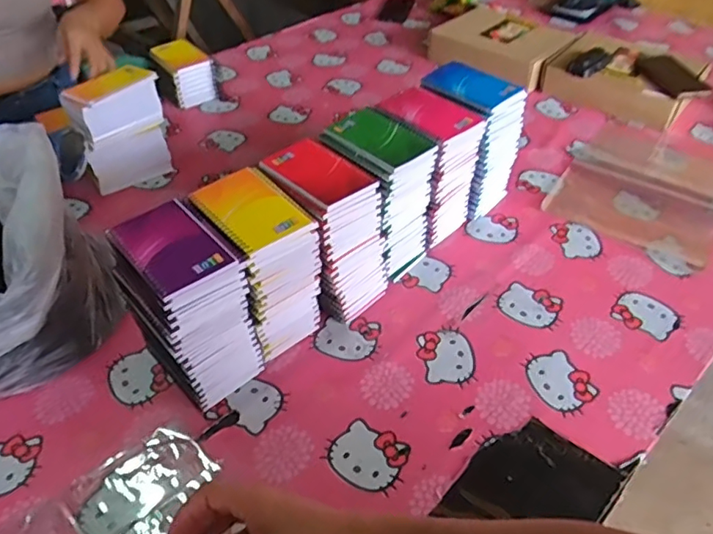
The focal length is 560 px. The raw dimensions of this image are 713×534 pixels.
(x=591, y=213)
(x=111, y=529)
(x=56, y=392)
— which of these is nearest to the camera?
(x=111, y=529)

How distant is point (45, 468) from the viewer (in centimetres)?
61.4

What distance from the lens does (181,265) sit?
55.1 cm

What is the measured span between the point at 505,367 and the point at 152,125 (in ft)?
2.365

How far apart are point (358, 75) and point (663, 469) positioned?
1.365 metres

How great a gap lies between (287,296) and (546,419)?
33.8cm

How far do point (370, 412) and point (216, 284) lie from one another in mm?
242

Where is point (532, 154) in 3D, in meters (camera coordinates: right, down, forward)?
(0.347, -0.223, 1.104)

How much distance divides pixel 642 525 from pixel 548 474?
3.610 feet

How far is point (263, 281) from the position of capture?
0.613 m

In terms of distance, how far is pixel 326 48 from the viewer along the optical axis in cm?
145.7

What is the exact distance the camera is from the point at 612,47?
1.291m

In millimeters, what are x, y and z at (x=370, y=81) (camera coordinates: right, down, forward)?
(34, -438, 1319)

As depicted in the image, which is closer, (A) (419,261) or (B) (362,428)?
(B) (362,428)

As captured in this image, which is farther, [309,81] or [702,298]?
[309,81]

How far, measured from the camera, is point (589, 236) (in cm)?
89.2

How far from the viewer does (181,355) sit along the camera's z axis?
585 millimetres

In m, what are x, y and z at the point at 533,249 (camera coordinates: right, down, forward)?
(0.278, -0.028, 0.878)

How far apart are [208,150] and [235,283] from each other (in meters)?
0.593

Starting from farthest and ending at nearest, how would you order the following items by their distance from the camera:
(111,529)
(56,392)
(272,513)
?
1. (56,392)
2. (111,529)
3. (272,513)

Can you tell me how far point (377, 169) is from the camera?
68.5 centimetres

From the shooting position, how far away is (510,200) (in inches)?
37.47

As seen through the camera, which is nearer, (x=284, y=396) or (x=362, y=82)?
(x=284, y=396)
